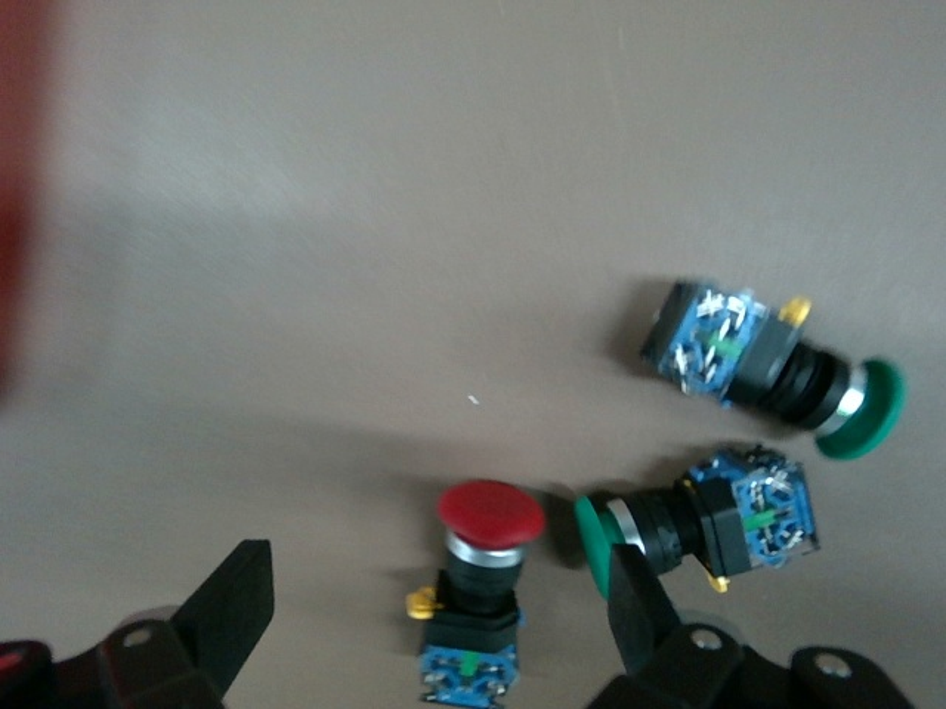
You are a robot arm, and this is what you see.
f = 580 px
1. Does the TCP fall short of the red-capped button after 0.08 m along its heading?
No.
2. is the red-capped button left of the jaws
No.
